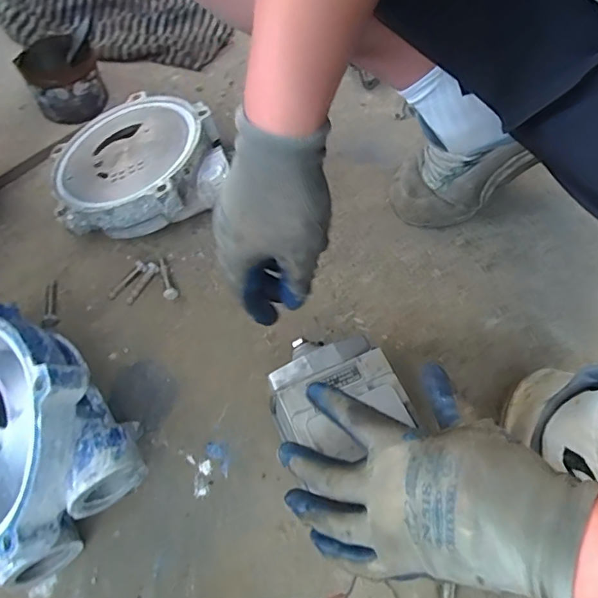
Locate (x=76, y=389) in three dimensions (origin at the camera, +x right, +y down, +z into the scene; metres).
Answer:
(-0.176, 0.072, 0.386)

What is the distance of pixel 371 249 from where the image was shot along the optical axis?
0.64 metres

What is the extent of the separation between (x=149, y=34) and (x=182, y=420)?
63.9 centimetres

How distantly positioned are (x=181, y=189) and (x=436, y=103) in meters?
0.29

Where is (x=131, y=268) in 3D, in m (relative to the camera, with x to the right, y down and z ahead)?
(-0.208, -0.038, 0.604)

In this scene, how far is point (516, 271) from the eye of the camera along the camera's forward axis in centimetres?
63.2

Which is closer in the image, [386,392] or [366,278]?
[386,392]

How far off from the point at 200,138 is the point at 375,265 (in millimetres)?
264

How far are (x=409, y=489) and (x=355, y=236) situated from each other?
40.4 centimetres

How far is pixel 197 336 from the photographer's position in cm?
57.0

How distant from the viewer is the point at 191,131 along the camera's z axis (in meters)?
0.58

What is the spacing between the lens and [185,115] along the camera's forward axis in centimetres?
59.7

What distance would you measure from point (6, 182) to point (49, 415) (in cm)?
42.6

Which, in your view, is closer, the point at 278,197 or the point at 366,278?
the point at 278,197

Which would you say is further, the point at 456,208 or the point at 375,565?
the point at 456,208

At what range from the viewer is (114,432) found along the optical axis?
0.40 metres

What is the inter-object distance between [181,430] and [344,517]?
0.26m

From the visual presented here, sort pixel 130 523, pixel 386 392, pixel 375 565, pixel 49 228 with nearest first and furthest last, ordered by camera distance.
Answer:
pixel 375 565 → pixel 386 392 → pixel 130 523 → pixel 49 228

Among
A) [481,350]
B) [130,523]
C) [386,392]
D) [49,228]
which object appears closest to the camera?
[386,392]

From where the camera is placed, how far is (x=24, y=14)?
786 mm

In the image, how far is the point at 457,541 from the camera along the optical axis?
280mm

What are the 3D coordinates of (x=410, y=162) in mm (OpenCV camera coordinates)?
(149, -182, 650)

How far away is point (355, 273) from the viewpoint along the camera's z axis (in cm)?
61.5
